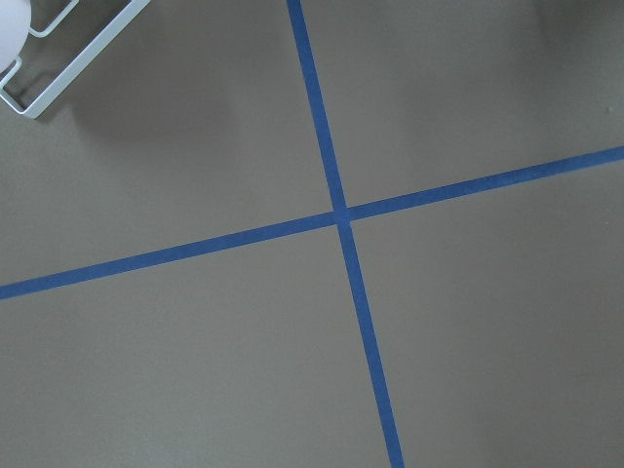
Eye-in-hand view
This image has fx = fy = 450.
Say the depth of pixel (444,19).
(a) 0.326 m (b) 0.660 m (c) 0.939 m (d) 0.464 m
a
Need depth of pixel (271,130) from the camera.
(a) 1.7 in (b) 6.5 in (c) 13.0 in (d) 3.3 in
c
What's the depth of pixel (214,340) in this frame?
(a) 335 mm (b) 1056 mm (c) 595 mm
a
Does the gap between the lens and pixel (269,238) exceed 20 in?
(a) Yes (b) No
b
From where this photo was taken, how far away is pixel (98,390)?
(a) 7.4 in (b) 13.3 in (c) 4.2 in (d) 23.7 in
b
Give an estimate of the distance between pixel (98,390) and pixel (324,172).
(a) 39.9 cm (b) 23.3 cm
b
